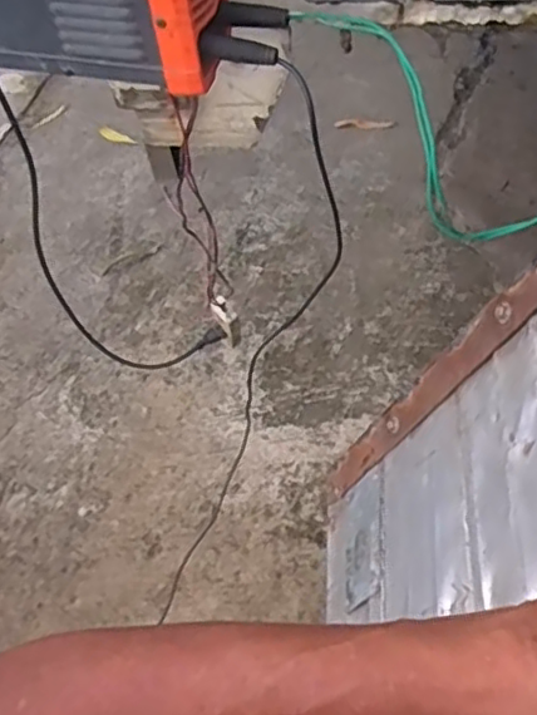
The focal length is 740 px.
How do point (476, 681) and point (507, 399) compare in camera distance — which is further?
point (507, 399)

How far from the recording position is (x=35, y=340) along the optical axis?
2.123 meters

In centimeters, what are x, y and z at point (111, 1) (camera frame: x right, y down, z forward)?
(-12.8, -28.7, 57.2)

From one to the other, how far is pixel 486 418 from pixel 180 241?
161.0 cm

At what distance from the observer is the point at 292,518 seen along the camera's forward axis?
1.578 m

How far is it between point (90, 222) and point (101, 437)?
0.871 m

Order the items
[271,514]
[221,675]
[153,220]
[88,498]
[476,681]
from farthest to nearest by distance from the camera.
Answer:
[153,220] > [88,498] > [271,514] > [221,675] > [476,681]

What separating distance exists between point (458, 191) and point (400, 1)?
129.0cm

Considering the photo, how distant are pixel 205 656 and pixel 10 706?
7.6cm

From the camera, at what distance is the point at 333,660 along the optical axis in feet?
0.927

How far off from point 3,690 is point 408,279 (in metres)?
1.592

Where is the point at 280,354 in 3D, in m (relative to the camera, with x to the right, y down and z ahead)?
(0.030, -0.011, 1.813)

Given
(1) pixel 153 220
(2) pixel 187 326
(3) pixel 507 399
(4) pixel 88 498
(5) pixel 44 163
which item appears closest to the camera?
(3) pixel 507 399

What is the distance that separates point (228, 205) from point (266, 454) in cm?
85.1

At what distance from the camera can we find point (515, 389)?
637 millimetres

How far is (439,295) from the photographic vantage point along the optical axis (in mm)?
1741

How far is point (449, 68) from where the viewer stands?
2.218 metres

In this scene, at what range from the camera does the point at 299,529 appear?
155.9 cm

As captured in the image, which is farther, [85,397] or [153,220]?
[153,220]

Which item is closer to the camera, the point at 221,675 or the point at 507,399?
the point at 221,675

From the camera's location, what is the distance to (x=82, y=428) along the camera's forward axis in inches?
74.39

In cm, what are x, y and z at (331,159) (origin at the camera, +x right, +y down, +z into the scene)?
(19.1, -59.6, 216.5)

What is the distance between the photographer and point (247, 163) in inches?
89.96
